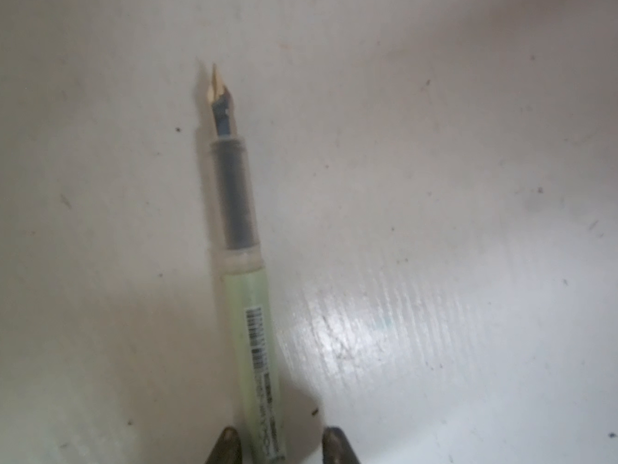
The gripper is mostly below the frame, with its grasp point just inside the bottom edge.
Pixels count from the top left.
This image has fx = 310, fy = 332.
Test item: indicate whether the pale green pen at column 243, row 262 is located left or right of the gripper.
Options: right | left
left
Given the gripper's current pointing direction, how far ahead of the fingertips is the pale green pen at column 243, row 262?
0.016 metres.
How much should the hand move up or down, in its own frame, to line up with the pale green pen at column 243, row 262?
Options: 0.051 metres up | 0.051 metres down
0.051 metres up
